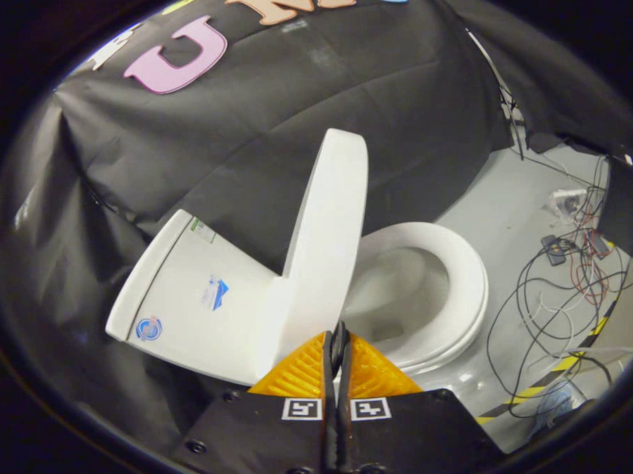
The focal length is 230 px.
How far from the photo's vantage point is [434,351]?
27.4cm

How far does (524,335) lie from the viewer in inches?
17.91

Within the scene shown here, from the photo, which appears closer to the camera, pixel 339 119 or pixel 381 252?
pixel 381 252

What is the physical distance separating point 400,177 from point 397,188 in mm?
48

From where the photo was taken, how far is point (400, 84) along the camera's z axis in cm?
55.3

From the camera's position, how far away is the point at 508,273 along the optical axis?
600 millimetres

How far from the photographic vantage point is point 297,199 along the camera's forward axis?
2.410ft

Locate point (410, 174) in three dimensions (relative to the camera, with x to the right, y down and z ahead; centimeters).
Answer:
(32.7, -26.2, 74.6)

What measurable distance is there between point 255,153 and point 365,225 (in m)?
0.473

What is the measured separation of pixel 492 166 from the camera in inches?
35.71

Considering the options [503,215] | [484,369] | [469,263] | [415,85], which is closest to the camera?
[469,263]

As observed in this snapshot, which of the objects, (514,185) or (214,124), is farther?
(514,185)

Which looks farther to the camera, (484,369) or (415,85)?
(415,85)

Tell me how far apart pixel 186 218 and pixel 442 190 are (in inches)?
35.01

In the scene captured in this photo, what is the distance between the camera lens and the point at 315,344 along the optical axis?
0.375ft

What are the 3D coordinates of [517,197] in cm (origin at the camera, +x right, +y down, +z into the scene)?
(90.1, -22.7, 73.6)

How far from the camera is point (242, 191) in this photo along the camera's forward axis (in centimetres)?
68.5

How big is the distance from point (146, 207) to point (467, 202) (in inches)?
49.74

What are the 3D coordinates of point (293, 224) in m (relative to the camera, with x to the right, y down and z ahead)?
(-0.077, -0.048, 0.779)

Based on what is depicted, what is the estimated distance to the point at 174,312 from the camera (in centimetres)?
34.0

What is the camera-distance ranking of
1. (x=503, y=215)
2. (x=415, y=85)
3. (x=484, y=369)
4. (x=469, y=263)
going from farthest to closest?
(x=503, y=215) → (x=415, y=85) → (x=484, y=369) → (x=469, y=263)

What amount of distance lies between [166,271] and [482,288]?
0.552 metres

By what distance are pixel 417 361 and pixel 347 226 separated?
0.307 metres
